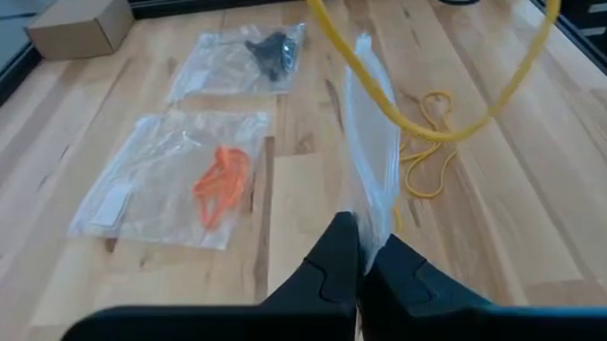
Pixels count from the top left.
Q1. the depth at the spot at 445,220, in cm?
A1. It's about 29.0cm away.

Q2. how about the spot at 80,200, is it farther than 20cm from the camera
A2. yes

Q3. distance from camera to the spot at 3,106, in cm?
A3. Maybe 48.6cm.

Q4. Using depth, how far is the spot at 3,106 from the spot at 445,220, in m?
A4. It comes to 0.547m.

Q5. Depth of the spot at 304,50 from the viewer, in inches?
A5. Estimated at 19.2in.

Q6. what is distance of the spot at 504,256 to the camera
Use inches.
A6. The camera is 10.4in from the spot at 504,256.

